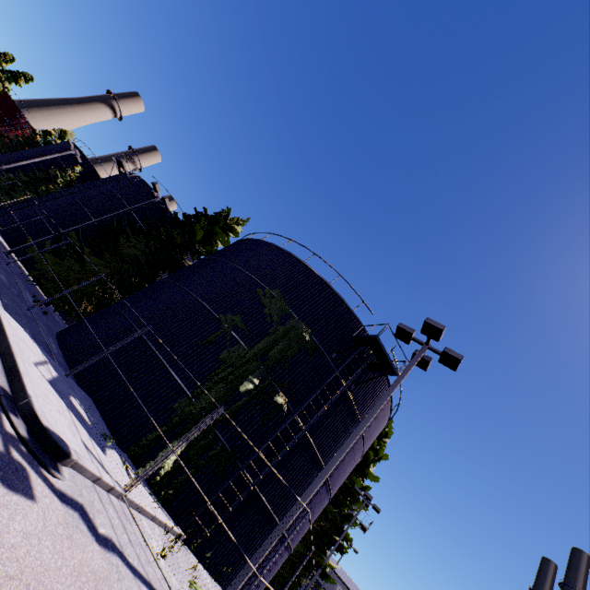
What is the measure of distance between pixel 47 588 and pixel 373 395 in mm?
15532

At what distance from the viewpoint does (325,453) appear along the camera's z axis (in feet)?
48.1

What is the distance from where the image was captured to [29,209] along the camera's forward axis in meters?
25.2

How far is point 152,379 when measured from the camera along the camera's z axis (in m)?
12.3

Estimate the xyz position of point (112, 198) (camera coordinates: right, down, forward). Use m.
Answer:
(-16.94, -8.97, 27.45)

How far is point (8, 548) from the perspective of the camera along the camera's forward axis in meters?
3.21

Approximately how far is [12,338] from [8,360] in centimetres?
99

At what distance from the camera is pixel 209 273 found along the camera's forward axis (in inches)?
675

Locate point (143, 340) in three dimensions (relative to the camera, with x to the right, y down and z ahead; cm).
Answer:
(-688, 207, 1338)

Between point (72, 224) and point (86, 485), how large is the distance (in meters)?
26.1

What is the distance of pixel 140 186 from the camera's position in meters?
29.1

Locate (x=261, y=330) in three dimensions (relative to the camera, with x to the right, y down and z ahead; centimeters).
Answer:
(-165, 174, 1449)

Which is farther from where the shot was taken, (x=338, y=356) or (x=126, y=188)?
(x=126, y=188)

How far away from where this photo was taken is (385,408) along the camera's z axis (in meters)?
18.2

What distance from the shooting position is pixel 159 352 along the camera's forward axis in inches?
513

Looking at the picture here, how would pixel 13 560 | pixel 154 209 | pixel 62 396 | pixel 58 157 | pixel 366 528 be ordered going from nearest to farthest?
pixel 13 560
pixel 62 396
pixel 154 209
pixel 366 528
pixel 58 157

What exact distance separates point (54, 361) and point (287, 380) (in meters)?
8.84

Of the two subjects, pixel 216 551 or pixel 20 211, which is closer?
pixel 216 551

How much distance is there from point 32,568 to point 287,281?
550 inches

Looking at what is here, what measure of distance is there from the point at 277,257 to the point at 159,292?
22.7 feet

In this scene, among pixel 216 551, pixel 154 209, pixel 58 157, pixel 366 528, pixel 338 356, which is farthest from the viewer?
pixel 58 157

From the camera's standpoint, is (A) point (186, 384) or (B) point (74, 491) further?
(A) point (186, 384)

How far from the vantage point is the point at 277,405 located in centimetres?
1332
